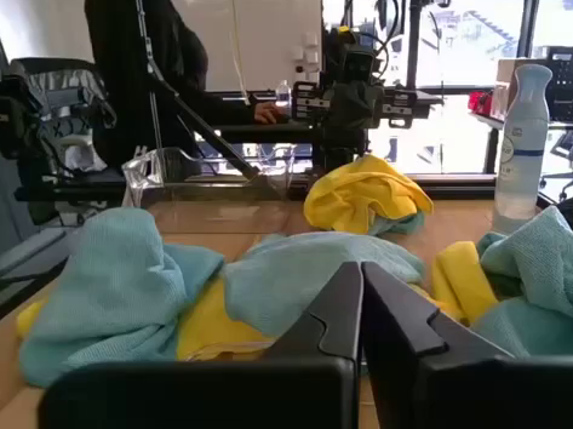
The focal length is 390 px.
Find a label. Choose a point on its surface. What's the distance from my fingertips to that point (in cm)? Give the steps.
Where the fingertips would meet: at (365, 279), depth ≈ 10.9 cm
Label: at (523, 137), depth ≈ 54.2 cm
Ahead = object depth - fingertip depth = 54.2 - 10.9 = 43.3 cm
Right of the fingertips ≈ 26.2 cm
Down from the fingertips ≈ -12.2 cm
Straight-line distance = √(ahead² + right² + down²) = √(43.3² + 26.2² + (-12.2)²) = 52.1 cm
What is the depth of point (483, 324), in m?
0.320
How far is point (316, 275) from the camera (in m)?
0.321
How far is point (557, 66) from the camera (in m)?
2.077
